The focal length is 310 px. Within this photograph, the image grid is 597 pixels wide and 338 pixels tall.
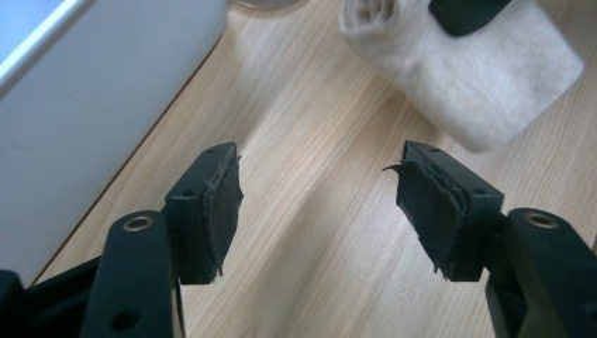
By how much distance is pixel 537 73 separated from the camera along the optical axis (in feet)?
0.375

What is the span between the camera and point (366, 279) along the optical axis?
144mm

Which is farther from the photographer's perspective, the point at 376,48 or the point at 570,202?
the point at 570,202

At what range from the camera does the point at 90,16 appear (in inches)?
3.48

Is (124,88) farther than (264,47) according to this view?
No

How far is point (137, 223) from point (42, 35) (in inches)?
2.24

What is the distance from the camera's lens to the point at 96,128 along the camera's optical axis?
0.380ft

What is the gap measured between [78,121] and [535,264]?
0.441ft

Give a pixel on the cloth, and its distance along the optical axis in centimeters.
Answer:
(486, 78), 11.5 centimeters

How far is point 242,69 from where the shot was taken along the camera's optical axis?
0.170 meters

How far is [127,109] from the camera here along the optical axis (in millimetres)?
127

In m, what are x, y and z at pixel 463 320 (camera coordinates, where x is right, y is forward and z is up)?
(0.077, 0.141, -0.070)

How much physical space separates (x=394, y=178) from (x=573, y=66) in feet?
0.266

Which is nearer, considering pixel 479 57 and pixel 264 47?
pixel 479 57

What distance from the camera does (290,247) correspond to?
0.479 ft

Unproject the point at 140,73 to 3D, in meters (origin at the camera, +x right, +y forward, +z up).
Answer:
(-0.064, 0.123, 0.039)

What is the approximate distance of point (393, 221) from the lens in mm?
152
